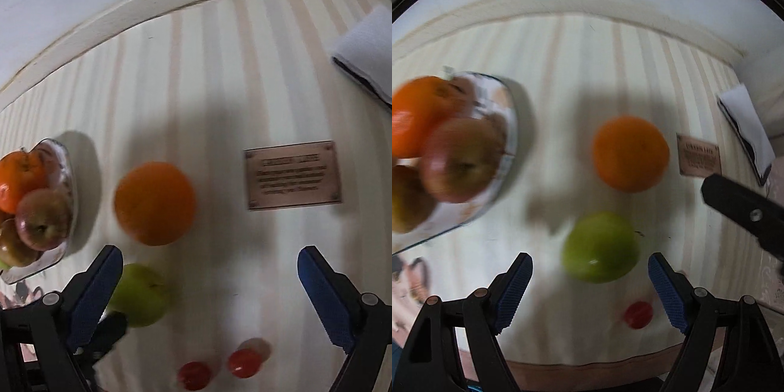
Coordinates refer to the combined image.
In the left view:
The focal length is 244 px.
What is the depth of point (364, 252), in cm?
15.2
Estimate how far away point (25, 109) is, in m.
0.351
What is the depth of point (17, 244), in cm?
21.5
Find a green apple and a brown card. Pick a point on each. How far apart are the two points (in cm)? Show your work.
Green apple: at (142, 296), depth ≈ 16.0 cm
Brown card: at (294, 173), depth ≈ 18.0 cm
Difference across the image ≈ 14.6 cm
Depth difference = 18.0 - 16.0 = 2.0 cm
Straight-line distance = sqrt(difference across the image^2 + depth difference^2) = sqrt(14.6^2 + 2.0^2) = 14.7 cm
